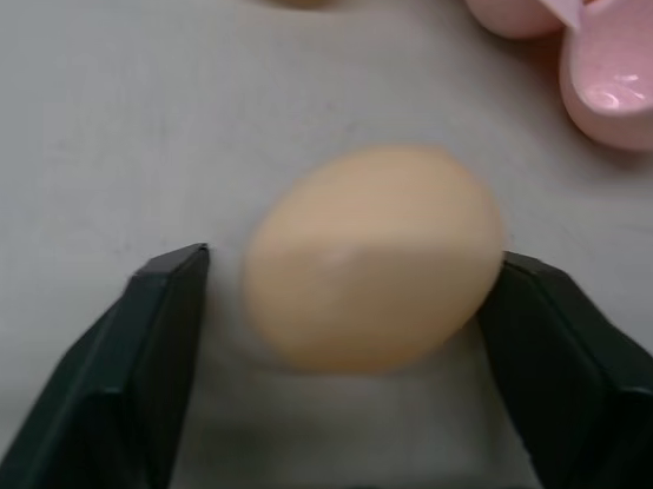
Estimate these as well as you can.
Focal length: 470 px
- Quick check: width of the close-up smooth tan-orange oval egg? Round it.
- 5 cm
